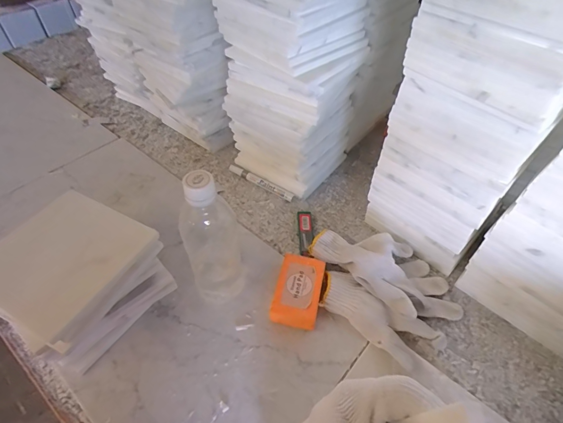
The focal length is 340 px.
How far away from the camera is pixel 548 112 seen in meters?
0.303

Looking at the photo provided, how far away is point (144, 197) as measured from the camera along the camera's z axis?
607 mm

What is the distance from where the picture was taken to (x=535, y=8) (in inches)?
10.77

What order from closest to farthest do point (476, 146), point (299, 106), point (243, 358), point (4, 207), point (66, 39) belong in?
point (476, 146)
point (243, 358)
point (299, 106)
point (4, 207)
point (66, 39)

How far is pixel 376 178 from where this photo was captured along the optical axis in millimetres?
517

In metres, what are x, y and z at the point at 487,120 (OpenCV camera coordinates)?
(0.211, -0.093, 0.352)

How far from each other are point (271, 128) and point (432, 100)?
0.810 feet

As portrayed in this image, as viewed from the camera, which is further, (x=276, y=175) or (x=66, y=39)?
(x=66, y=39)

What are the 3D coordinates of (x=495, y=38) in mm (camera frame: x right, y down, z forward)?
(191, -154, 307)

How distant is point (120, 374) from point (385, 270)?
0.358 meters

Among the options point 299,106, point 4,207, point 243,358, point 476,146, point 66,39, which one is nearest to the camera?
point 476,146

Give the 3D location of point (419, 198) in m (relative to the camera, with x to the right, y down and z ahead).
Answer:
(0.191, -0.018, 0.475)

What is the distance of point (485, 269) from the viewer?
46.0 cm

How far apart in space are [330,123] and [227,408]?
0.430 meters

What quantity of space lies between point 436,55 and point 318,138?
0.724ft

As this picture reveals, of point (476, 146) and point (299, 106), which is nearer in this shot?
point (476, 146)

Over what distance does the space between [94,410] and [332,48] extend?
537 mm

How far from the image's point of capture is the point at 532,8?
0.275 metres

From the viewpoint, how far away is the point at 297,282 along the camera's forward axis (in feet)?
1.519

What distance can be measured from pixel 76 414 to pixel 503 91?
56.5 centimetres

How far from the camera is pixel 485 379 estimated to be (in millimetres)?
424

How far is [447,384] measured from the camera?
0.408 metres

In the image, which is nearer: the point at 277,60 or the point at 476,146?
the point at 476,146
